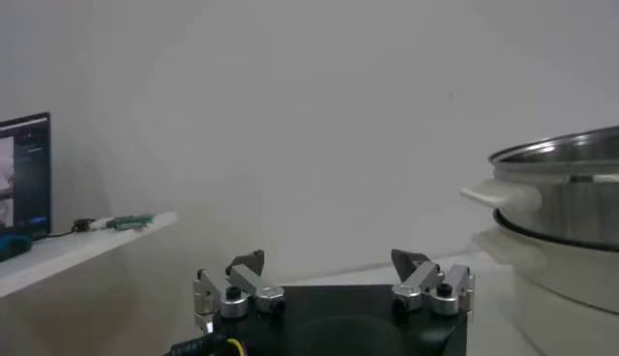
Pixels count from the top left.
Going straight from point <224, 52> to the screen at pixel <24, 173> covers 47 cm.
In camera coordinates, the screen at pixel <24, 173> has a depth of 64 cm.
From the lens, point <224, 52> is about 66 cm away.
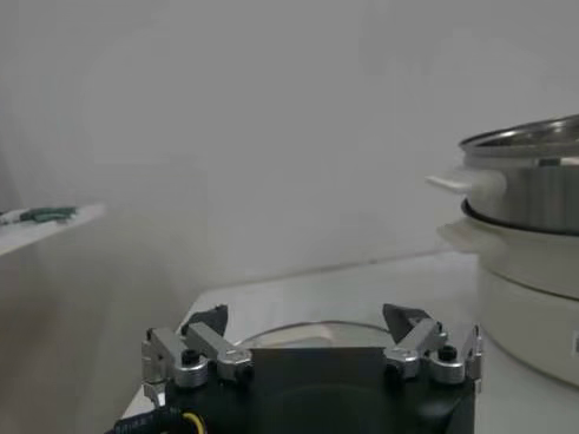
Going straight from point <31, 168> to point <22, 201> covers 7 cm.
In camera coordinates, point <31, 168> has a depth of 72 cm.
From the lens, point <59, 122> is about 70 cm away.
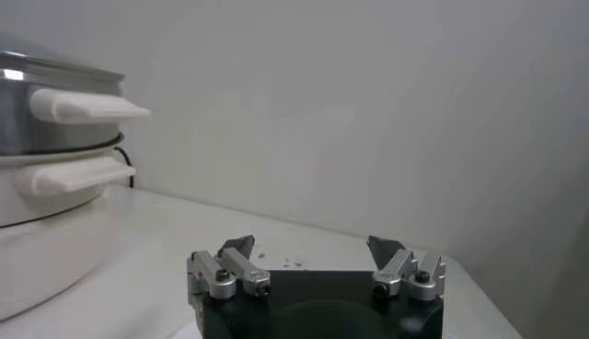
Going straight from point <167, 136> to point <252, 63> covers 22 cm.
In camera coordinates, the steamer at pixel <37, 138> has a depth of 23 cm.
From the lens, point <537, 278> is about 55 cm away.
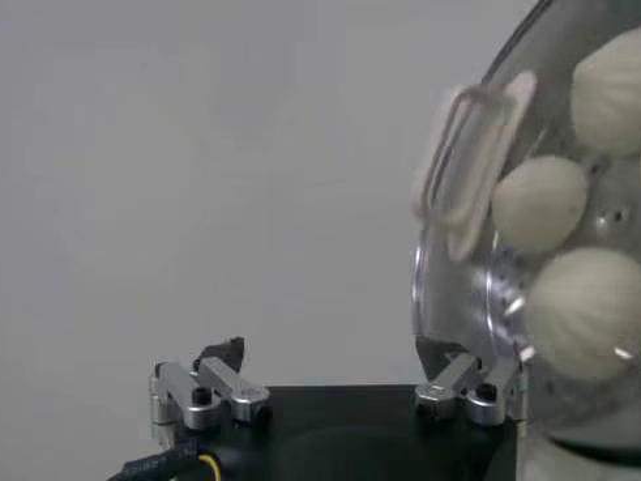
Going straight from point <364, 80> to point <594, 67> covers 34 cm.
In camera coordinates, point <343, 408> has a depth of 16 cm.
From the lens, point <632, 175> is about 28 cm away.
